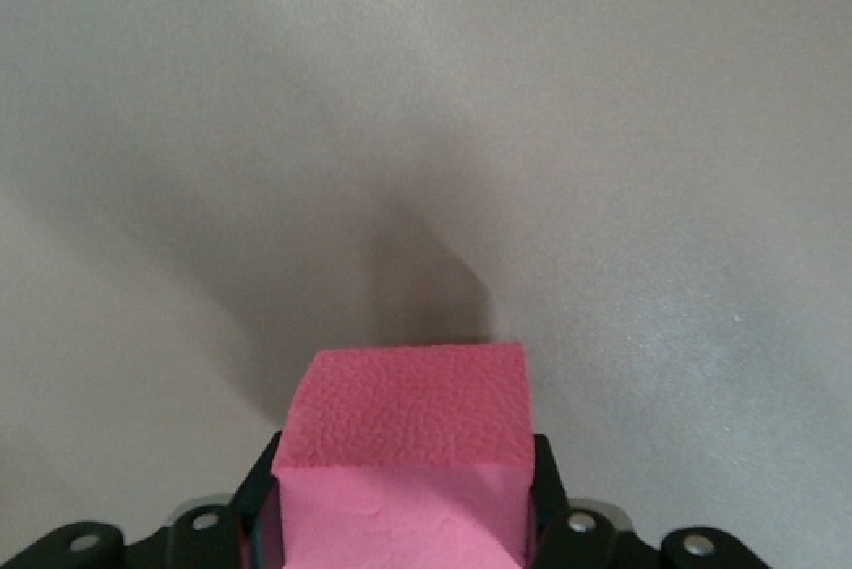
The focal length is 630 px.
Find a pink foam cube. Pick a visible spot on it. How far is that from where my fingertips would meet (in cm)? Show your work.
Where the fingertips would meet: at (409, 487), depth ≈ 16.4 cm
Pink foam cube: at (405, 457), depth ≈ 12.7 cm
Forward = object depth − fingertip depth = 12.7 − 16.4 = -3.7 cm
Right of the fingertips ≈ 0.2 cm
Down from the fingertips ≈ -2.0 cm
Distance = √(forward² + right² + down²) = √((-3.7)² + 0.2² + (-2.0)²) = 4.2 cm
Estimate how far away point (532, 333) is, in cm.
20.4
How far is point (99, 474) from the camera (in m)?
0.220
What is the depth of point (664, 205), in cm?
19.2
